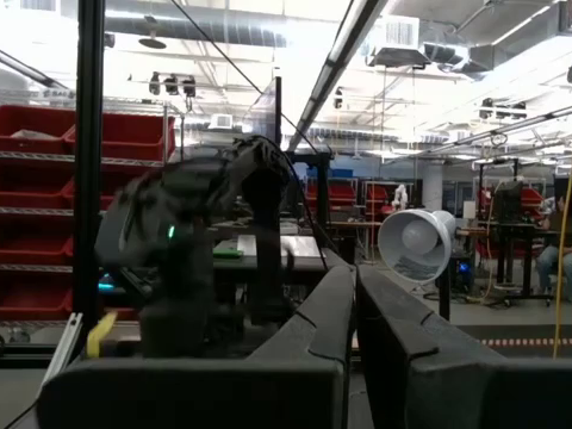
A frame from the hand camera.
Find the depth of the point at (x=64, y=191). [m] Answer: around 2.744 metres
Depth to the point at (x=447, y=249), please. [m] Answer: around 0.658 metres
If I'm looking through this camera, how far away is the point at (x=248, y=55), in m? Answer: around 4.003 metres
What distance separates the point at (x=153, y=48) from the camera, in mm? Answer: around 4159 millimetres
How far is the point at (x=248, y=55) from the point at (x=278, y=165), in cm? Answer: around 371.0 centimetres
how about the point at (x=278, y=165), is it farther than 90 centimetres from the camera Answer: no
